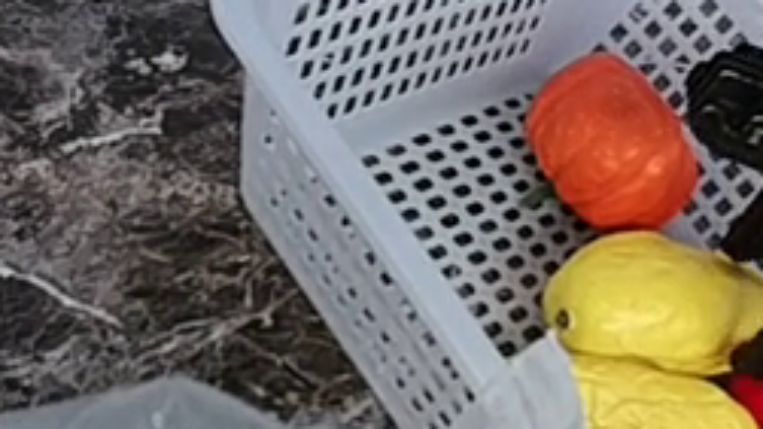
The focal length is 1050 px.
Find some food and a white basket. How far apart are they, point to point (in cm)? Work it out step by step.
Food: at (606, 135), depth ≈ 39.8 cm
White basket: at (396, 28), depth ≈ 40.1 cm
Offset across the image ≈ 9.3 cm
Depth offset = 40.1 − 39.8 = 0.3 cm
Straight-line distance = √(offset across the image² + depth offset²) = √(9.3² + 0.3²) = 9.3 cm
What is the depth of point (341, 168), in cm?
28.3
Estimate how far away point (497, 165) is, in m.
0.453
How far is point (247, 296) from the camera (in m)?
0.383
